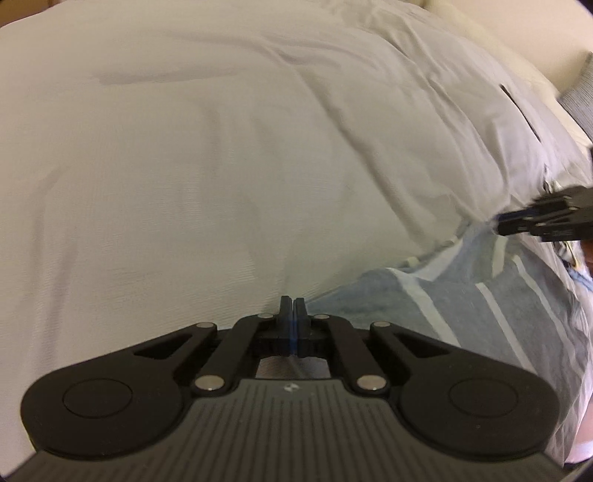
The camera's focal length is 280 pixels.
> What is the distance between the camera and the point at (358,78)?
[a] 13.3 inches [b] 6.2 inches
[a] 13.3 inches
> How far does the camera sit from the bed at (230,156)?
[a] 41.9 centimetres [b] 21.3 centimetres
[b] 21.3 centimetres
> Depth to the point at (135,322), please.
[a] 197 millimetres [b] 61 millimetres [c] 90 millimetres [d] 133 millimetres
[d] 133 millimetres
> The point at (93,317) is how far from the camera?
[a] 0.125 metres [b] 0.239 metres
[a] 0.125 metres
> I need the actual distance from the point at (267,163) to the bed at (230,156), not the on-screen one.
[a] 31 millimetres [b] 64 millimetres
[a] 31 millimetres
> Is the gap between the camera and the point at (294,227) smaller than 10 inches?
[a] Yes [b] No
[a] Yes
